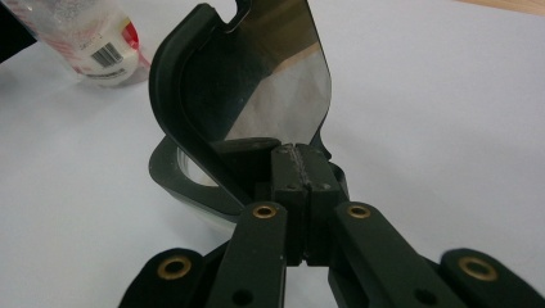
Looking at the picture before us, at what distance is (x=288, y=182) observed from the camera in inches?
3.25

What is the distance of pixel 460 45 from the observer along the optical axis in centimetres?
25.8

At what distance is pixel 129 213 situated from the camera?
23.7 cm

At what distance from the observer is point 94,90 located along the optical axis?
1.126 feet

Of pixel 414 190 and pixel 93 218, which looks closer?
pixel 414 190

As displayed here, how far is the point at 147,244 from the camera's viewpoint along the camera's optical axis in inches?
8.59

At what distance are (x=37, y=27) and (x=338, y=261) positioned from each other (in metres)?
0.345

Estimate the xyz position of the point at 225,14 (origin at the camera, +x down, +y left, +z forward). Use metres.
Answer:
(-0.187, 0.062, 0.374)

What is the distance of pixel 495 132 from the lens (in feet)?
0.672

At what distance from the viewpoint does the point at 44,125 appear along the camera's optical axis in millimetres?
328

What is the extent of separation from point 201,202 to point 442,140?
188 millimetres

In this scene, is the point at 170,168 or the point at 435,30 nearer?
the point at 170,168

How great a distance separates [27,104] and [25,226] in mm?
187

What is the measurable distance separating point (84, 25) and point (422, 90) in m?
0.315

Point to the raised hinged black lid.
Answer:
(257, 77)

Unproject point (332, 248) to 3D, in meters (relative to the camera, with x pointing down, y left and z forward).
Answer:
(0.026, -0.017, 0.077)

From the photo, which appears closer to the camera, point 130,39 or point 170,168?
point 170,168

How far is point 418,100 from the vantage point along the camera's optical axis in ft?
0.772
